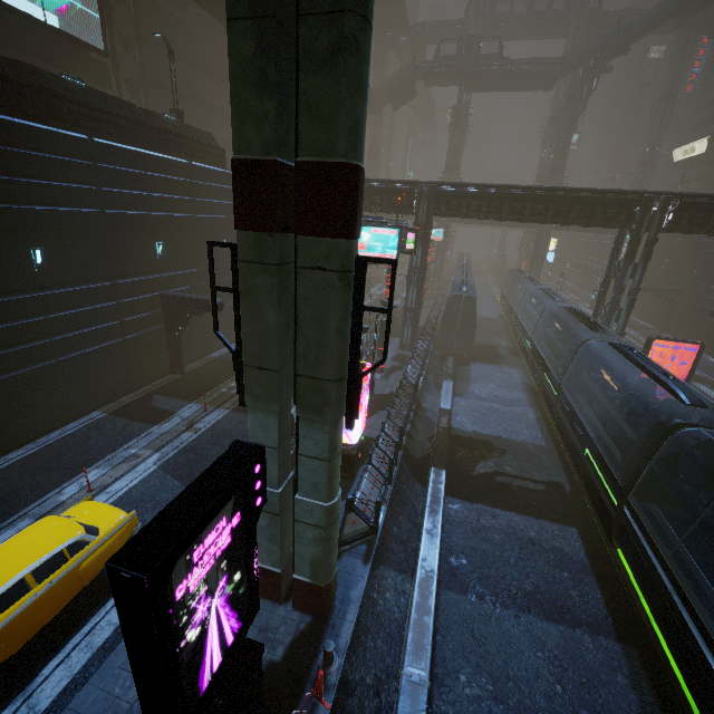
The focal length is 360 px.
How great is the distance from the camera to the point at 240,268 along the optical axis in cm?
641

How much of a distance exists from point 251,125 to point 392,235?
935 centimetres

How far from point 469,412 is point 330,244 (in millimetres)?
18517

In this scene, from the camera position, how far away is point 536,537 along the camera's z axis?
43.6ft

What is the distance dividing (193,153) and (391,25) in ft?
202

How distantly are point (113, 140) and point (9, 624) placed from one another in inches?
722

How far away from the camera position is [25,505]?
11656 millimetres

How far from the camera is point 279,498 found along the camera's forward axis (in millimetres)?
8016

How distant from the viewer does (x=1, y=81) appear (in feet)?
40.8

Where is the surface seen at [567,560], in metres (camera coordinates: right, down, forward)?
(7.31, 7.08, 12.41)

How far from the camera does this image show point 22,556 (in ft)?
25.4

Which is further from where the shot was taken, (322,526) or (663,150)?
(663,150)

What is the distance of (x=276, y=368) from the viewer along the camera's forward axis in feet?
22.7

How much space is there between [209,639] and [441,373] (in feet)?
78.9

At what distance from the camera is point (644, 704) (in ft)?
28.6

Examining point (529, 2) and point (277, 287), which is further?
point (529, 2)

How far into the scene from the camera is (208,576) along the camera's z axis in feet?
15.4

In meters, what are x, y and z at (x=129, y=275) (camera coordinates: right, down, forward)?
(-11.64, -4.20, 18.30)

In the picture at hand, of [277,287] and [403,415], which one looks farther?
[403,415]

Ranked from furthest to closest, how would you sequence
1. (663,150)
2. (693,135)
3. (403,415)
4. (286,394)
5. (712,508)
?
(663,150), (693,135), (403,415), (712,508), (286,394)

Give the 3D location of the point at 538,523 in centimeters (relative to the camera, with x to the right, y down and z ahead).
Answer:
(706, 650, 1391)

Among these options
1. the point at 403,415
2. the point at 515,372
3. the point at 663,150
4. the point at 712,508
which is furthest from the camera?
the point at 663,150

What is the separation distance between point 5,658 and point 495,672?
1091 cm
